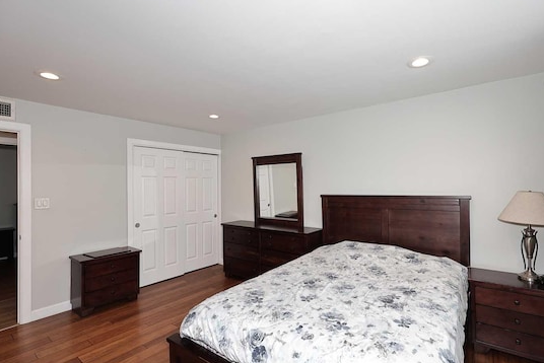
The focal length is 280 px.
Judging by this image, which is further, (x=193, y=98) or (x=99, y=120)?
(x=99, y=120)

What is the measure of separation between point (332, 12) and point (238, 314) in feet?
5.94

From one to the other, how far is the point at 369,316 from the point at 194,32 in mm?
1969

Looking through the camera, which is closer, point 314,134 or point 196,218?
point 314,134

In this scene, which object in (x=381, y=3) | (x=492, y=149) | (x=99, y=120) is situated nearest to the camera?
(x=381, y=3)

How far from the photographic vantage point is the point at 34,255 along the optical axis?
315 centimetres

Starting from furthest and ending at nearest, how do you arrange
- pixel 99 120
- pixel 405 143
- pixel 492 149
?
1. pixel 99 120
2. pixel 405 143
3. pixel 492 149

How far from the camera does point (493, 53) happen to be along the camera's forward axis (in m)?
1.93

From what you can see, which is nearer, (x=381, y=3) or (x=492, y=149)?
(x=381, y=3)

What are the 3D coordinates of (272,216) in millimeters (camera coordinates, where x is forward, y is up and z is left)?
(4241, -533, -22)

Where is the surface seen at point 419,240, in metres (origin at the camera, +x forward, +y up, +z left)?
(2.83, -0.62, -1.56)

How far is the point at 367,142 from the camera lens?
10.9ft

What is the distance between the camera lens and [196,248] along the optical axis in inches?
187

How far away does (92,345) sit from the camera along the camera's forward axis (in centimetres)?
259

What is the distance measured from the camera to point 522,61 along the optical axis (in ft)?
6.75

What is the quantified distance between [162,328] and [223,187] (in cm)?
261

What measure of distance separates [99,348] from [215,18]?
2.82 meters

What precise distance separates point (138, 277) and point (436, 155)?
149 inches

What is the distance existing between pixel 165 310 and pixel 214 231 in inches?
74.7

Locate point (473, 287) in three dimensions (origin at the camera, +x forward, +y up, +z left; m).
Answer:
(2.18, -0.87, -1.66)

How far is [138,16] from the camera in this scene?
1575 mm

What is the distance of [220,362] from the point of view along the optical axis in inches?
65.0

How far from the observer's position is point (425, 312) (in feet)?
5.11
